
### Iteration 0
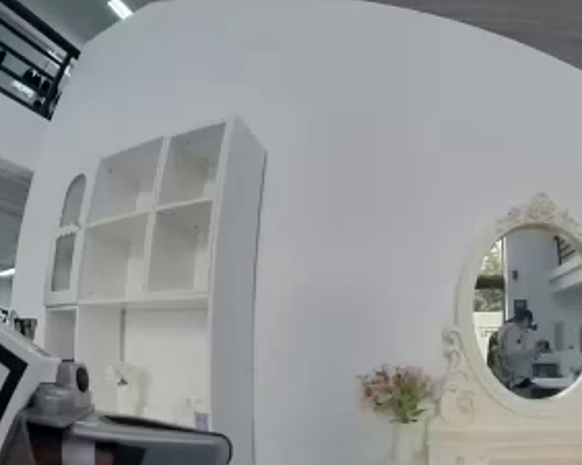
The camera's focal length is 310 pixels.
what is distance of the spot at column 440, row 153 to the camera roughly 100 centimeters
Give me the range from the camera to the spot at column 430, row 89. roughly 109 centimeters
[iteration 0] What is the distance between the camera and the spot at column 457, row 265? roughly 87 centimeters

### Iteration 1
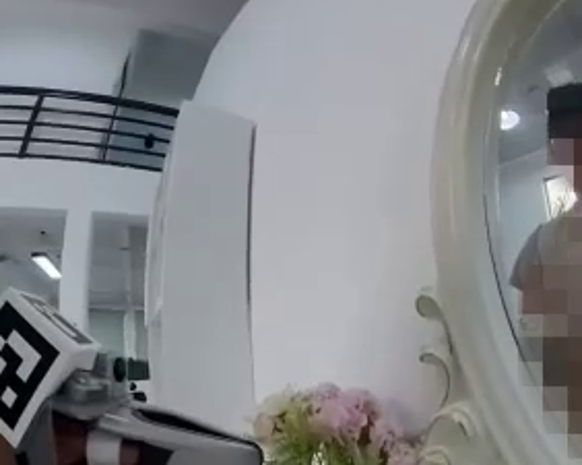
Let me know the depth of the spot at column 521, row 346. roughly 21 centimeters
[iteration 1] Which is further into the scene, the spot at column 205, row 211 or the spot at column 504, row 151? the spot at column 205, row 211
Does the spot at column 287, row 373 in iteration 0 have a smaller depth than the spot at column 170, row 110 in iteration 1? yes
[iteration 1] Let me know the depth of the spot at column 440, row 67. roughly 37 centimeters
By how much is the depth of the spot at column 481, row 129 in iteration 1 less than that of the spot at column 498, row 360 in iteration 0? 47 centimeters
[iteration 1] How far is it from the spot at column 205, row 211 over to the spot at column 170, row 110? roughly 337 centimeters
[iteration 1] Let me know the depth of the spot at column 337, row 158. roughly 57 centimeters
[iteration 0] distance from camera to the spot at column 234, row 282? roughly 102 centimeters
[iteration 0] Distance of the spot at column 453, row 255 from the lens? roughly 89 centimeters
